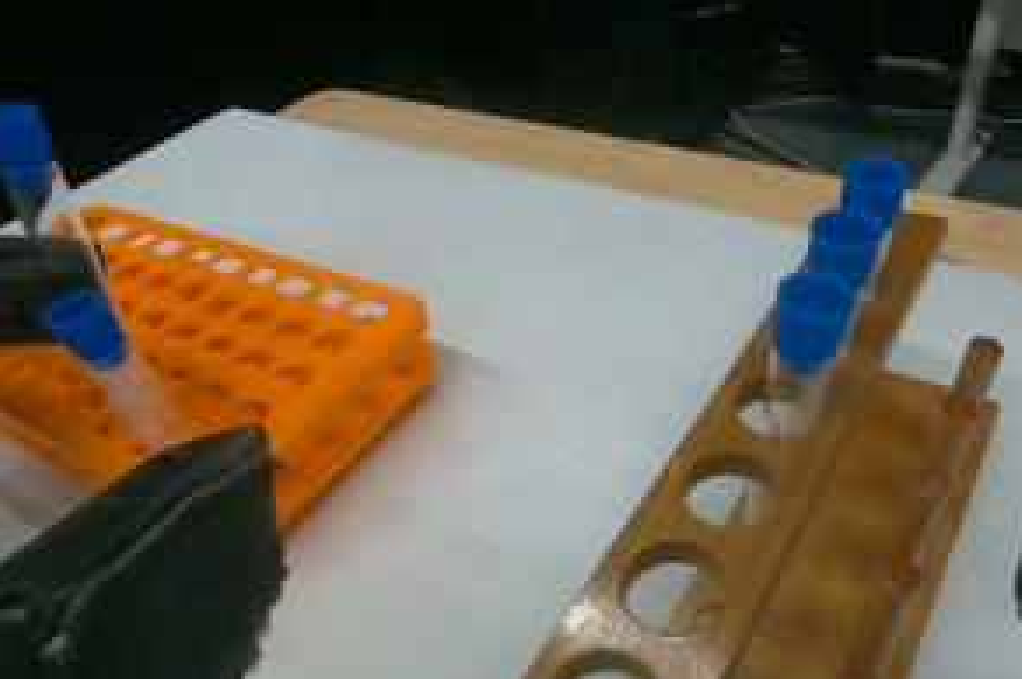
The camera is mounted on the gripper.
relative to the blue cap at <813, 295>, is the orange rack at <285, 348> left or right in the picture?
left

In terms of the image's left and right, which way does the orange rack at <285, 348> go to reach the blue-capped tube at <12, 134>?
left

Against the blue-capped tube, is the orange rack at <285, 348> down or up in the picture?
down

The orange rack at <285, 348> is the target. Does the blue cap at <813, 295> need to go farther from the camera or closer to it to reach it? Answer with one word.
farther

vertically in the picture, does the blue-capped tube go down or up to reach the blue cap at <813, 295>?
down

